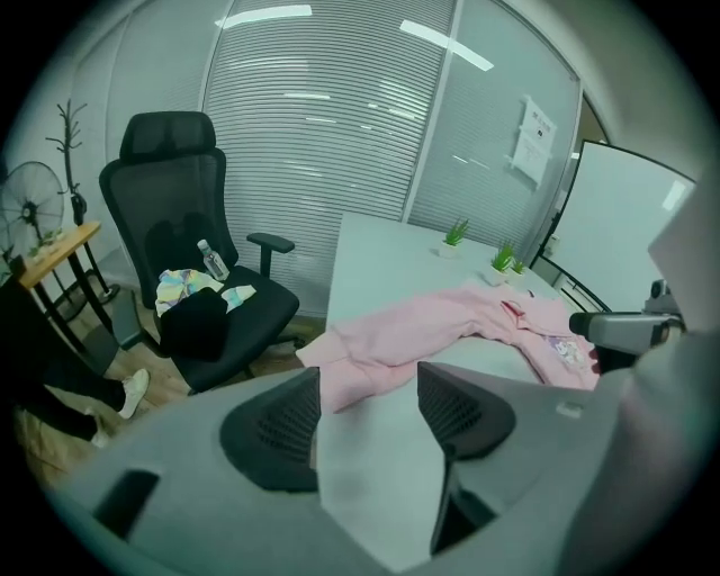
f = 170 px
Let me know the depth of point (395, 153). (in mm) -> Approximately 647 mm.
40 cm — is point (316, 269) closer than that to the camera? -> No.
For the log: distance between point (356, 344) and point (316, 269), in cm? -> Approximately 84 cm.
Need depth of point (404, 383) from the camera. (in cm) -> Approximately 16 cm.
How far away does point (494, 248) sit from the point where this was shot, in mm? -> Approximately 844 mm.
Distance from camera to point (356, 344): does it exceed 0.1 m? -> Yes.
